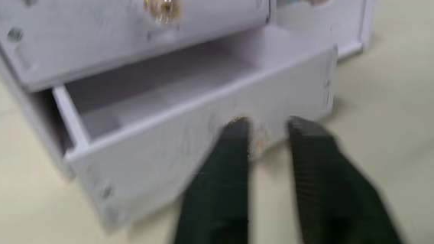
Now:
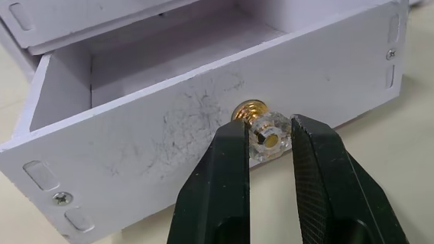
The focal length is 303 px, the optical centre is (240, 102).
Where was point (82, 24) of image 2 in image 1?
[83, 64]
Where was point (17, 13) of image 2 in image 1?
[22, 54]
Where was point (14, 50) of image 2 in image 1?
[14, 88]
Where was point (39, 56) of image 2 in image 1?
[36, 91]
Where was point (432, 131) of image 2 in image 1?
[370, 163]
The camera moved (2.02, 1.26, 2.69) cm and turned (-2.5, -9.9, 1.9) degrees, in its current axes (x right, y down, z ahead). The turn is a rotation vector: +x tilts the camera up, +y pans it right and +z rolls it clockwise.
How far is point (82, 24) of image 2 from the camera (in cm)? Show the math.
In image 1: (83, 64)
Lens distortion: small
With the camera's turn undone = (83, 64) rotated by (2.5, 9.9, -1.9) degrees = (143, 58)
Parallax in x = 143 - 82 = 61 px
Pixels from centre = 143 - 240 = -97 px
Depth = (focal length * move right - pixels from centre * move ahead) / parallax = (303 * 2.02 - (-97) * 2.69) / 61 = (612.06 - (-260.93)) / 61 = 872.99 / 61 = 14.3 cm
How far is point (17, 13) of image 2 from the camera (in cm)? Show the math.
In image 1: (22, 54)
Lens distortion: small
With the camera's turn undone = (22, 54) rotated by (2.5, 9.9, -1.9) degrees = (91, 52)
Parallax in x = 91 - 17 = 74 px
Pixels from centre = 91 - 240 = -149 px
Depth = (focal length * move right - pixels from centre * move ahead) / parallax = (303 * 2.02 - (-149) * 2.69) / 74 = (612.06 - (-400.81)) / 74 = 1012.87 / 74 = 13.7 cm
